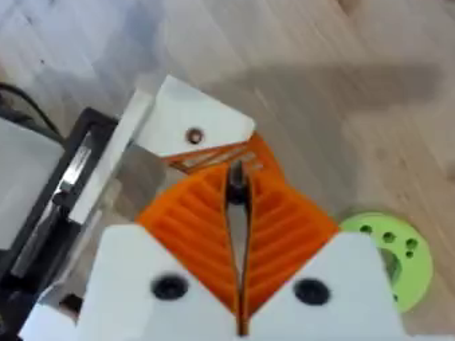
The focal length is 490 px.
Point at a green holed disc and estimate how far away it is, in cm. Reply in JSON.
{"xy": [403, 246], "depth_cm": 40.5}
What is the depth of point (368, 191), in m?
0.419
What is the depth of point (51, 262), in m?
0.249
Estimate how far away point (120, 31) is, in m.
0.422
